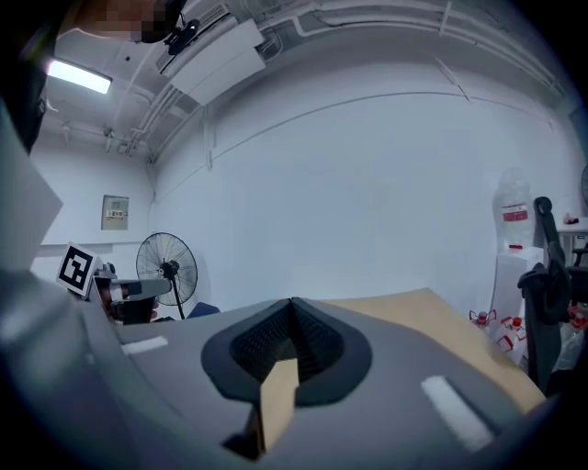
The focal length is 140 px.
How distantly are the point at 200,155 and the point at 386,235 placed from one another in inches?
81.00

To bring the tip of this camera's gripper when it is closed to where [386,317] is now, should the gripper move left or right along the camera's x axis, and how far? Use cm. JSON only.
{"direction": "right", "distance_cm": 46.1}

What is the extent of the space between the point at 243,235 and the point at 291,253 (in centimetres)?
45.1

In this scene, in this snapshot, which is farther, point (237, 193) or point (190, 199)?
point (190, 199)

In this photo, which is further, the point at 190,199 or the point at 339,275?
the point at 190,199

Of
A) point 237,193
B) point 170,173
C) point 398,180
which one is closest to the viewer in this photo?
point 398,180

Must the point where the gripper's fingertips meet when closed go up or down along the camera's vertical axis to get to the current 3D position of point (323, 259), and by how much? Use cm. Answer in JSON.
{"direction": "down", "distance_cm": 12.9}

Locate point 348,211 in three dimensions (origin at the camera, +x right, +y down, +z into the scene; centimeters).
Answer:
(36.7, -12.7, 83.8)

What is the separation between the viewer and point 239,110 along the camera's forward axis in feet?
4.044

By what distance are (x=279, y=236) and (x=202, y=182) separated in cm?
116.3

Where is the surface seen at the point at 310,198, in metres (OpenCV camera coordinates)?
(0.133, -0.226, 0.932)

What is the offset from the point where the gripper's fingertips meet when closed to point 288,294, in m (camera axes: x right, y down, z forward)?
(-0.006, 0.412, 0.873)

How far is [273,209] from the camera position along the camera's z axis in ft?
3.399

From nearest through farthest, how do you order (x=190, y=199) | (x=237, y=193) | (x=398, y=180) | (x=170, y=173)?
(x=398, y=180) → (x=237, y=193) → (x=190, y=199) → (x=170, y=173)

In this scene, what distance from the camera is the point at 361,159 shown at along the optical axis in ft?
2.632

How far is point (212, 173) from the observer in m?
1.322

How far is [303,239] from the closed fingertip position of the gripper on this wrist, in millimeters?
843

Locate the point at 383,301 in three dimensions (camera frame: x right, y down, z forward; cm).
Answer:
(53.2, 40.1, 66.1)

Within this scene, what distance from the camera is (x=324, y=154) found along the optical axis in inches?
35.18

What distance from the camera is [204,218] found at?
134.7cm

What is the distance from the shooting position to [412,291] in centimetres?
65.4

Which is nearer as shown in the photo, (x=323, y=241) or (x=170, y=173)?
(x=323, y=241)

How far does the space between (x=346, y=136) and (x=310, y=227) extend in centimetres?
70.6

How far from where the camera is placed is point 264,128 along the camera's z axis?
3.580ft

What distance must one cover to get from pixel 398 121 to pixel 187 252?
2223mm

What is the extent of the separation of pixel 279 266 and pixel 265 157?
893mm

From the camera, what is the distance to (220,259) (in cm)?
124.9
